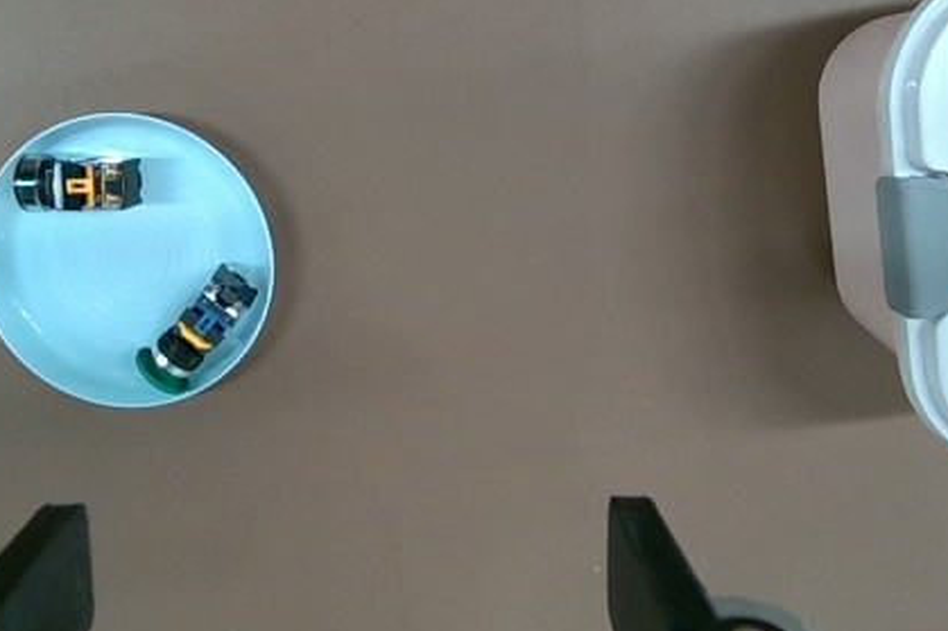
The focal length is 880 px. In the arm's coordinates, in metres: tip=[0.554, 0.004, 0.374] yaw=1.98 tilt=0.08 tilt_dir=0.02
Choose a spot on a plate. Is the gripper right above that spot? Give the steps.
Plate: pixel (87, 313)
Going straight down, the gripper lands at: (412, 186)
Error right in the image ≈ -0.207 m
Error up in the image ≈ -0.076 m
Image right, in the arm's axes = (cos(yaw), sin(yaw)) = (cos(1.98), sin(1.98)) = (-0.398, 0.917)
Image up, in the arm's axes = (-sin(yaw), cos(yaw)) = (-0.917, -0.398)
Move = error right · image right + error up · image up = -0.207 · (-0.398, 0.917) + (-0.076) · (-0.917, -0.398) = (0.152, -0.160) m
New position = tip + move = (0.554, 0.004) + (0.152, -0.160) = (0.706, -0.156) m
Length of the move = √(0.152² + (-0.160)²) = 0.221 m
Lined up (within 0.02 m)? 0.221 ≥ 0.02, so no
